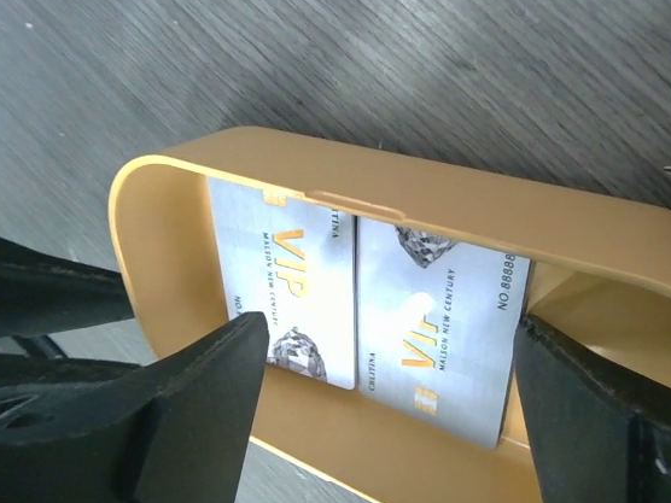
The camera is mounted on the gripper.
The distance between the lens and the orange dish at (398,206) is 12 centimeters.
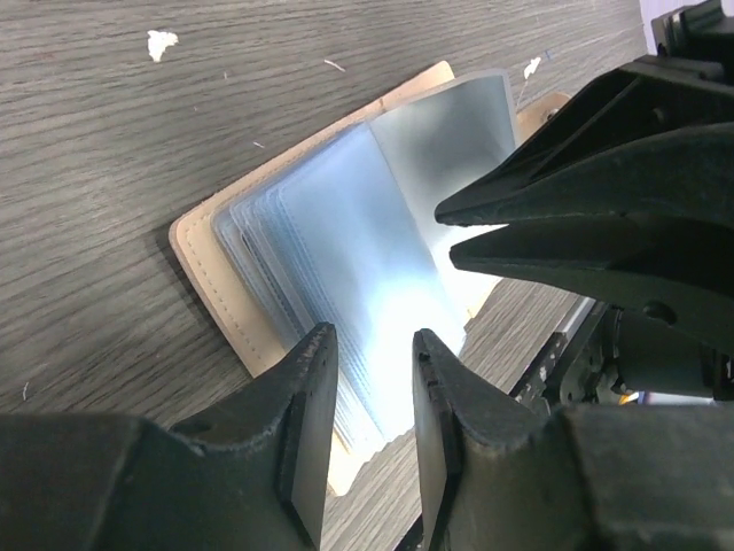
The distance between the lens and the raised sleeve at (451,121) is 21 centimeters.
